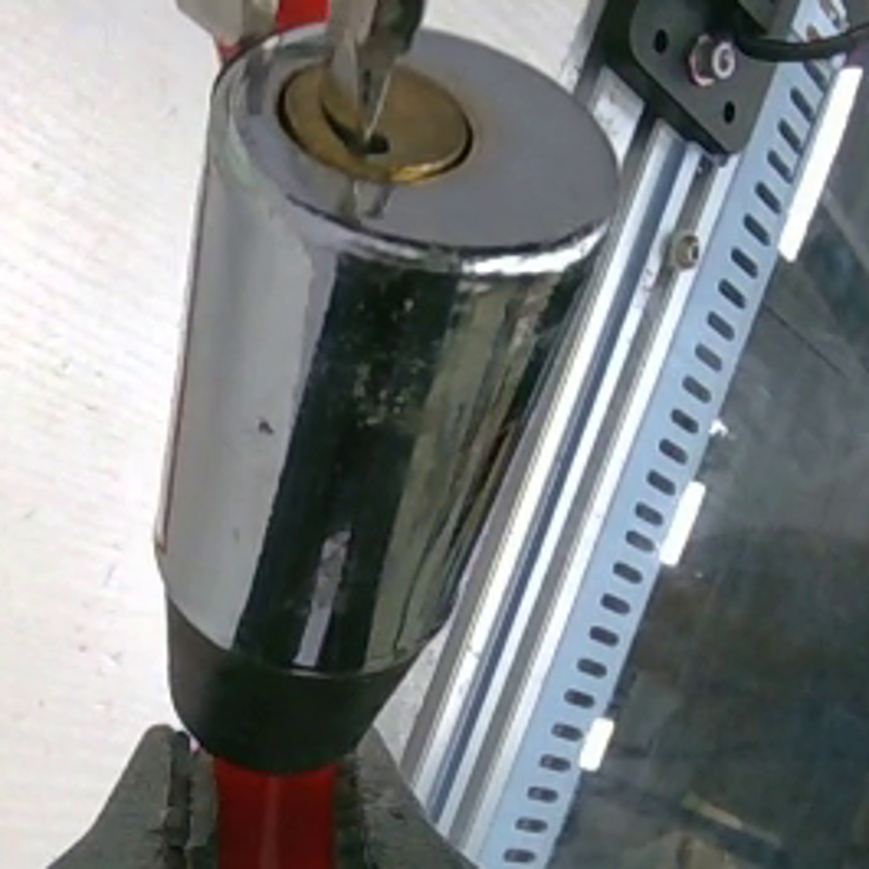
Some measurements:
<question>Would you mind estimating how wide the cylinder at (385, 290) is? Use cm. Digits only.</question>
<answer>2.3</answer>
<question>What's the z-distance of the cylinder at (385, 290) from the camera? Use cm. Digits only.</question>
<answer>7.0</answer>
